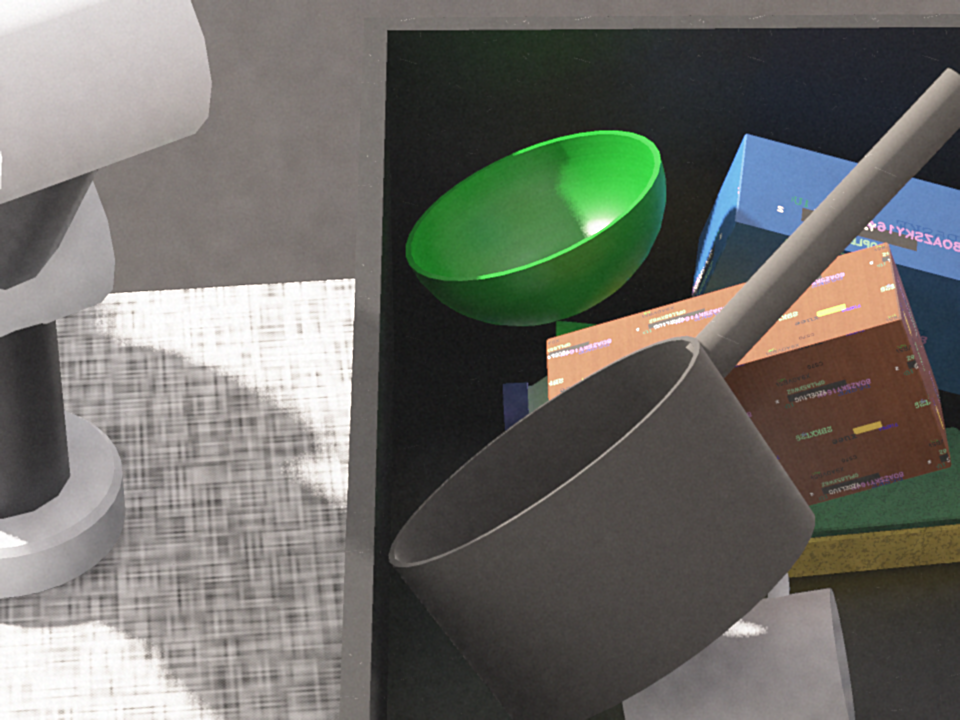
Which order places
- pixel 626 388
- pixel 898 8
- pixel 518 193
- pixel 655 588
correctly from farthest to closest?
pixel 898 8
pixel 518 193
pixel 626 388
pixel 655 588

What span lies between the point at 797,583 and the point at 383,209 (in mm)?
300

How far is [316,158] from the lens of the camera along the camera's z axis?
2438 mm

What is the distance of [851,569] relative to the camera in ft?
6.219

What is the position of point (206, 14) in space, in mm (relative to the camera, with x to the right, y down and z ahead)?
(-178, -225, 2360)

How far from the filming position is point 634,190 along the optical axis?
74.11 inches

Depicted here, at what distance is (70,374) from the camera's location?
80.30 inches

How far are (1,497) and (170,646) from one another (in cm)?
11.8

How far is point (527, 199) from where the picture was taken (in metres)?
1.913

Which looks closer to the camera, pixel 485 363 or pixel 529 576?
pixel 529 576

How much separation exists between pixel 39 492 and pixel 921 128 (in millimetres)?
535

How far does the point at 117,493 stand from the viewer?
1908 millimetres

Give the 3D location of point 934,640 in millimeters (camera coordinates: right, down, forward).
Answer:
(233, 144, 1857)

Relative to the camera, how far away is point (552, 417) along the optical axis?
5.581ft

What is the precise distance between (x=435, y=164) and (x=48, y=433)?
0.865ft

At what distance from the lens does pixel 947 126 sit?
161.7 centimetres
